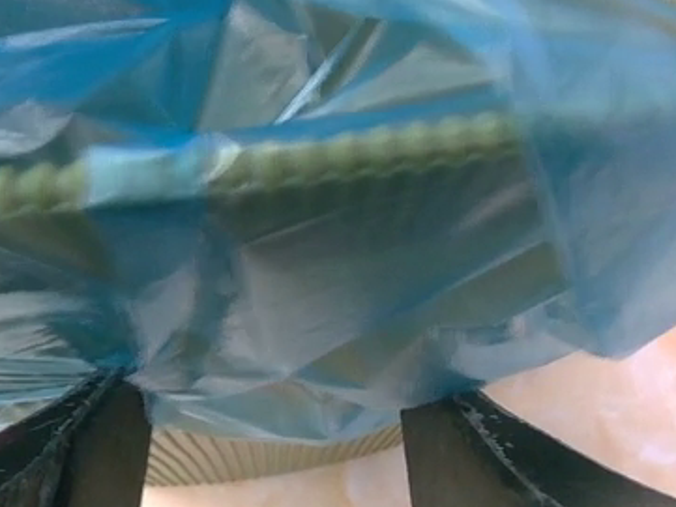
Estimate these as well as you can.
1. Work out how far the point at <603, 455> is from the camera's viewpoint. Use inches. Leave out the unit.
13.8
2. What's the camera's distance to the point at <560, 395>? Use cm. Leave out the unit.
36.1
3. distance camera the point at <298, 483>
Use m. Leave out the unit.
0.331
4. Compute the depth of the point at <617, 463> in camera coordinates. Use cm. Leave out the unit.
35.0
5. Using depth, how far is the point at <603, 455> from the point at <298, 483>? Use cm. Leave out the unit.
14.5
